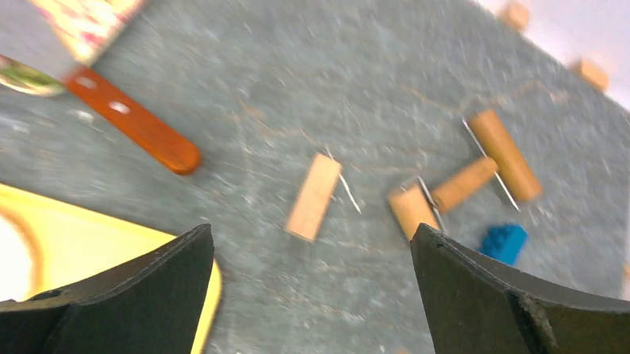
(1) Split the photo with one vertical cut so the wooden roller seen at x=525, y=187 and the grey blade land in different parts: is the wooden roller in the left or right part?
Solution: Right
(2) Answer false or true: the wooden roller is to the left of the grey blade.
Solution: False
